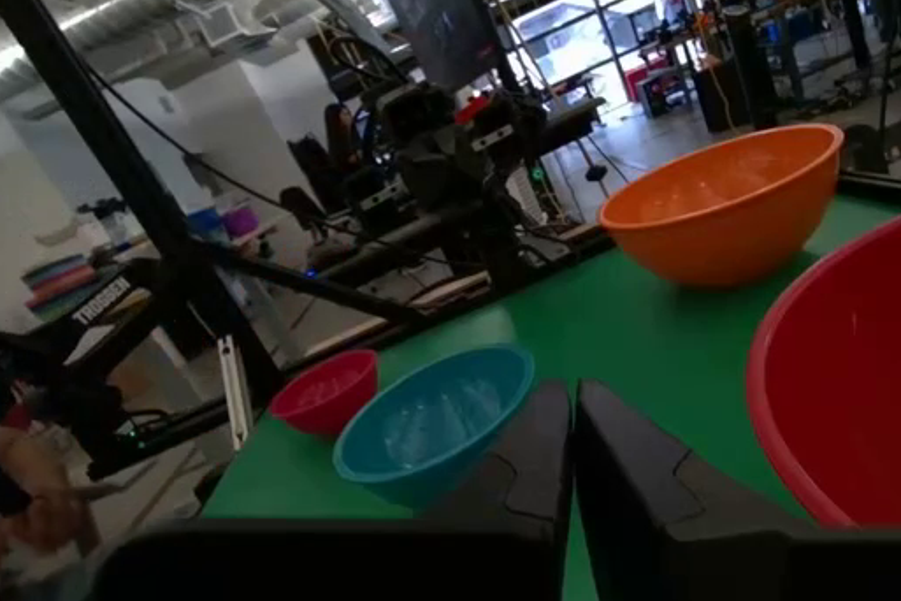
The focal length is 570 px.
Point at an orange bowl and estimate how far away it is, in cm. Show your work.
Location: (715, 218)
Opposite edges: (623, 249), (837, 178)
Size in the image = sqrt((837 - 623)^2 + (249 - 178)^2) = 225 px
Actual size: about 17.4 cm
Depth = focal length * actual size / size in the image = 570 * 17.4 / 225 = 44.1 cm
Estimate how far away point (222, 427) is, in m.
0.785
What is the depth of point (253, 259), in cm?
74.3
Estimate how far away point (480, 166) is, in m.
0.621
